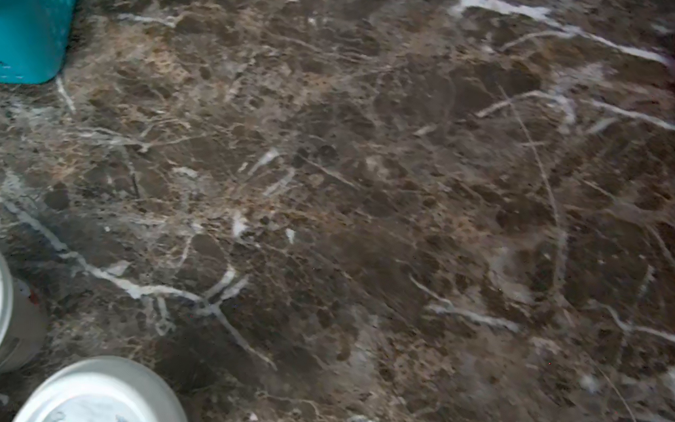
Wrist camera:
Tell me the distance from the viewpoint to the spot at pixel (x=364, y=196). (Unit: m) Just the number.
0.275
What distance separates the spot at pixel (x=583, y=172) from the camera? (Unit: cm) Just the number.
30.2
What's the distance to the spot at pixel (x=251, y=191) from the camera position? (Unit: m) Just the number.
0.264
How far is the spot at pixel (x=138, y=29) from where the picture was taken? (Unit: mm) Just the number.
287
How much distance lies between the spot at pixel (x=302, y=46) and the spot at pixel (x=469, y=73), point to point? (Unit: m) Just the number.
0.107
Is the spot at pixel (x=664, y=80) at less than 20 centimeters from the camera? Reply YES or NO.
NO.
